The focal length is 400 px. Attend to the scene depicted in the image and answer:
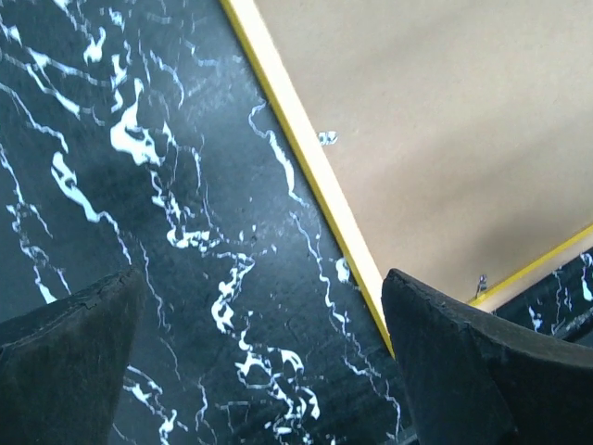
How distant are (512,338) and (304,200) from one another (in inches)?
9.51

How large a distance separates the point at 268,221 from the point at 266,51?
123 millimetres

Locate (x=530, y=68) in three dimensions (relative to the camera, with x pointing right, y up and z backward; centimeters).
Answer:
(19.9, 13.2, -35.5)

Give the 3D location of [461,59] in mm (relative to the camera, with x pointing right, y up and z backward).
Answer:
(134, 132, -334)

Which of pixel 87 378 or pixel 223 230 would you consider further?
pixel 223 230

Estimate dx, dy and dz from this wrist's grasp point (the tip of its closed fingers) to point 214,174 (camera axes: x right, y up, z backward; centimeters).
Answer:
(-4.8, 5.5, -14.6)

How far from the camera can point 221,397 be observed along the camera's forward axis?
33.2 cm

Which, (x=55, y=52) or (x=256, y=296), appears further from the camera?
(x=256, y=296)

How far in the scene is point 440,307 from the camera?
10.4 centimetres

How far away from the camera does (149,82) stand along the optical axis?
0.884 ft

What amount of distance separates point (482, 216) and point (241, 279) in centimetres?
21.8

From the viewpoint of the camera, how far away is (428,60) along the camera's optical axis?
1.067ft

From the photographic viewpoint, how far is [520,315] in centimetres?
40.8

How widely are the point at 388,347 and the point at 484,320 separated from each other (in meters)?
0.28

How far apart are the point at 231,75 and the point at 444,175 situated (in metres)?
0.19

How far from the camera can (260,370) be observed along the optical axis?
33.7cm

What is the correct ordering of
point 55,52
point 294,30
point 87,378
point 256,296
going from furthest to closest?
point 256,296 > point 294,30 > point 55,52 > point 87,378

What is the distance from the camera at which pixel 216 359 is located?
323mm

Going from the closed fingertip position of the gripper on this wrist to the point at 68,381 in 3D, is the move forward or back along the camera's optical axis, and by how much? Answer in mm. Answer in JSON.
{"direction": "back", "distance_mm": 60}

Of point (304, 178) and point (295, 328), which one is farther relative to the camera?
point (295, 328)

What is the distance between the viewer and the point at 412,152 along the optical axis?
1.096 ft

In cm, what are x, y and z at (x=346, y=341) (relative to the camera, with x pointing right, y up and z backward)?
(4.3, -10.5, -35.6)

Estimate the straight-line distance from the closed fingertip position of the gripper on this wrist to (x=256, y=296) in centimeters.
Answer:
18.0

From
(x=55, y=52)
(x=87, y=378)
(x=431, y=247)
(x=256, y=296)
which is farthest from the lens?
(x=431, y=247)

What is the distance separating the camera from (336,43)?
0.30m

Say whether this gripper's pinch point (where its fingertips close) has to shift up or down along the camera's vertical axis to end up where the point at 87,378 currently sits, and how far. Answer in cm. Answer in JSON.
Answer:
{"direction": "down", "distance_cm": 2.1}

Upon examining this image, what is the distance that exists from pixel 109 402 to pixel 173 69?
227mm
